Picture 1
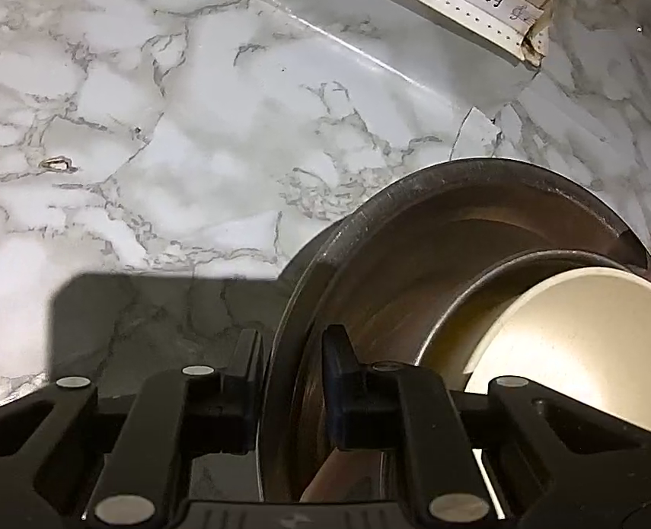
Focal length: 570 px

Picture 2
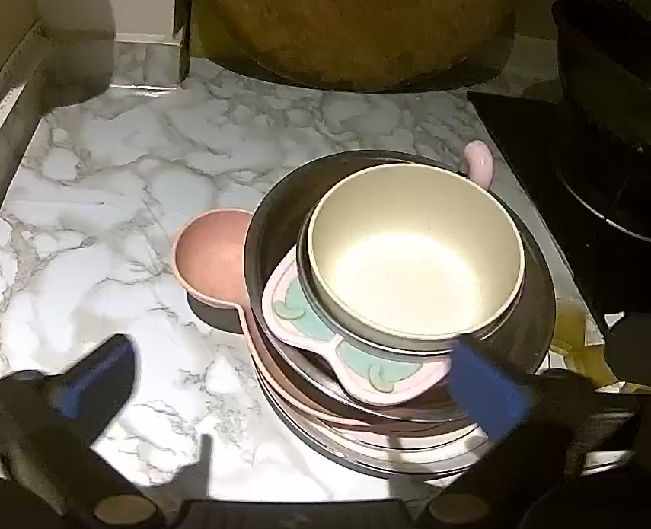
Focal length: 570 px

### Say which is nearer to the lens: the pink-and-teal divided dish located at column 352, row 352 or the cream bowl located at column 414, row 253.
pink-and-teal divided dish

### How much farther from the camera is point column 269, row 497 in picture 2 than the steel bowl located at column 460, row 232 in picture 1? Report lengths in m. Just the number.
0.130

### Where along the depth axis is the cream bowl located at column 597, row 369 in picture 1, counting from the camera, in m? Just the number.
0.167

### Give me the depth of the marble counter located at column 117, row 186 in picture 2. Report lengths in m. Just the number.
0.464

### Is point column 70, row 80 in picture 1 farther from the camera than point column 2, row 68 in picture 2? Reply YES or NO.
NO

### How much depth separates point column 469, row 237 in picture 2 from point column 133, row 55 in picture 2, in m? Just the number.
0.230

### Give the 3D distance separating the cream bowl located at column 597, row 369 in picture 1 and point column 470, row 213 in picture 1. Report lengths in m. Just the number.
0.066

